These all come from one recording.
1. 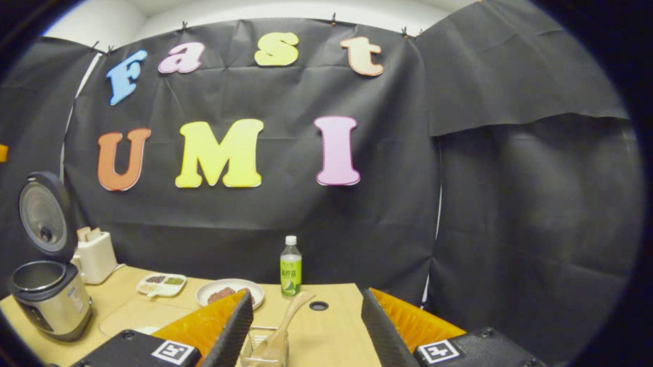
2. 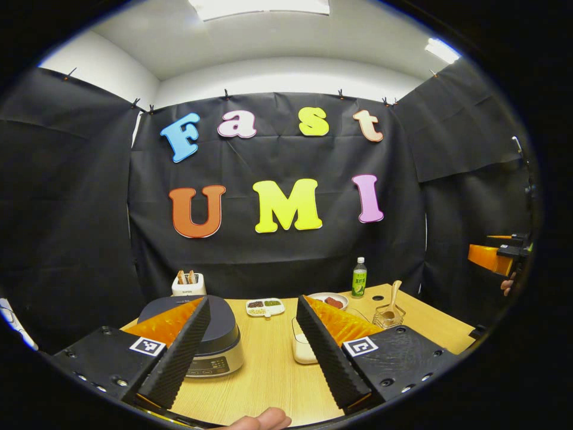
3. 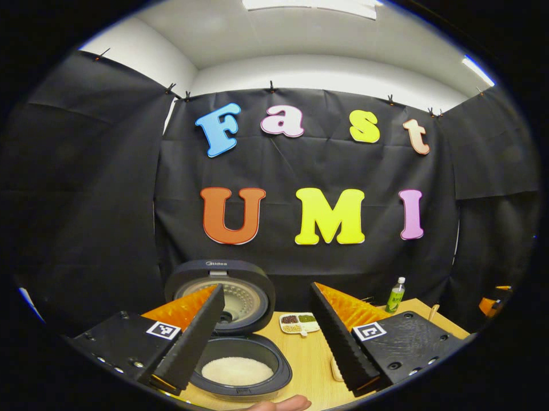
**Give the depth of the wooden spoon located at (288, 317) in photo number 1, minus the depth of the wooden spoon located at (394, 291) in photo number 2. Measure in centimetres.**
-17.7 centimetres

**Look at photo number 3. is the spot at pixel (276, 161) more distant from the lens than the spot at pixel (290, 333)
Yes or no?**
yes

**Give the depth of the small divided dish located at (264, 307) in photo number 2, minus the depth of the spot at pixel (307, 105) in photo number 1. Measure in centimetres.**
-15.7 centimetres

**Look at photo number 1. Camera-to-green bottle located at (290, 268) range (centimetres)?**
58.6 centimetres

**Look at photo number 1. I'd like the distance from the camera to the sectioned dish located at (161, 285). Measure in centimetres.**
52.0 centimetres

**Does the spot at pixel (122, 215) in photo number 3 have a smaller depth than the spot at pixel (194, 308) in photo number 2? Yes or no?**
no

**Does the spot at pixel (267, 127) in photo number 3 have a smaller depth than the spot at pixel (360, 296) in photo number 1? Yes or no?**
no

